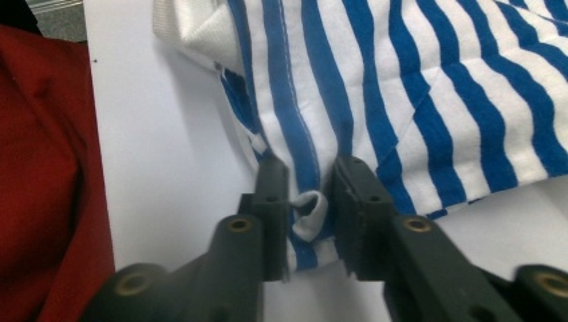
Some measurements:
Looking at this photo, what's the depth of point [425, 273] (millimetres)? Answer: Roughly 55 mm.
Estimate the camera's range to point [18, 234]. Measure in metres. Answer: Roughly 0.147 m.
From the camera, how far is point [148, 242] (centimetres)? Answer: Roughly 10.4 cm.
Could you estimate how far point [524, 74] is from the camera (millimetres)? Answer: Roughly 121 mm.
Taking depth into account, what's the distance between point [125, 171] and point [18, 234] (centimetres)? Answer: Roughly 8.7 cm.
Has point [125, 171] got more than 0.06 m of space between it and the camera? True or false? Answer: True.
